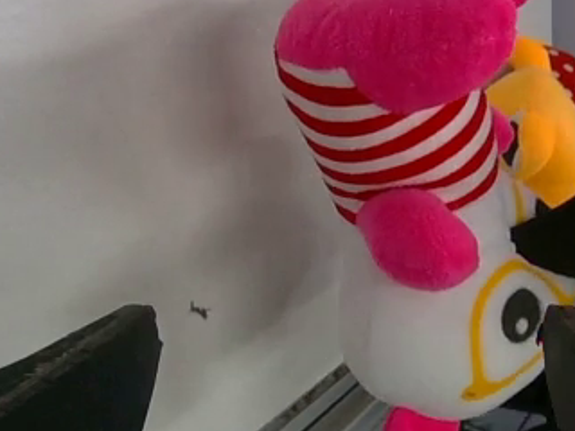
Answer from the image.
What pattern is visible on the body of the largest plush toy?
Red and white stripes

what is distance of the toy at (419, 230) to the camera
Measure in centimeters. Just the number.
21.3

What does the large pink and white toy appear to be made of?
Soft plush fabric

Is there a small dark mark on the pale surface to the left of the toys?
Yes, there is a small dark mark on the pale surface.

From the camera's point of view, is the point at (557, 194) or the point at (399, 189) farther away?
point at (557, 194)

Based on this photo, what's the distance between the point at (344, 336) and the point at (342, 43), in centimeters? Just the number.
10.2

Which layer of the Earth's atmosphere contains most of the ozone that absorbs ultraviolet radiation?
The stratosphere contains most of the ozone that absorbs ultraviolet radiation.

